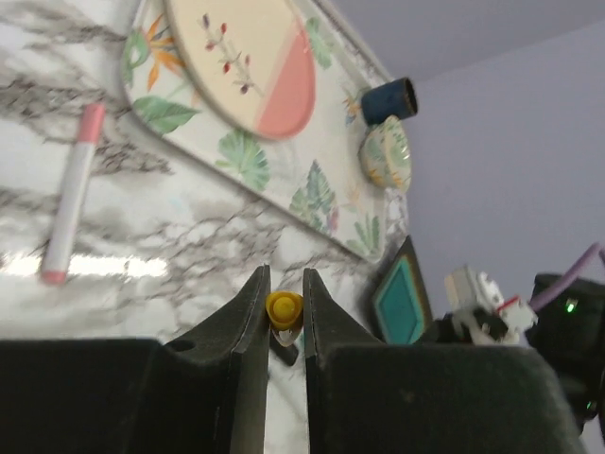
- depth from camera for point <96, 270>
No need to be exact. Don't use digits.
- twenty-five centimetres
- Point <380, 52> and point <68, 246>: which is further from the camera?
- point <380, 52>
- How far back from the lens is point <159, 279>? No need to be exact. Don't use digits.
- twenty-eight centimetres
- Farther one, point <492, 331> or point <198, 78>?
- point <198, 78>
